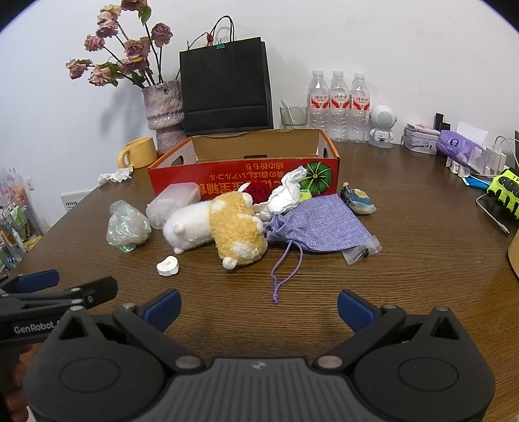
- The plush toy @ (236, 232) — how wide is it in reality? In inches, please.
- In reality, the plush toy @ (236, 232) is 2.2 inches wide.
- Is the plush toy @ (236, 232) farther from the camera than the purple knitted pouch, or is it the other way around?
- Seen from the camera, of the plush toy @ (236, 232) and the purple knitted pouch the further one is the purple knitted pouch.
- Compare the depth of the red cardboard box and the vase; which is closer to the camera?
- In the depth comparison of the red cardboard box and the vase, the closer one is the red cardboard box.
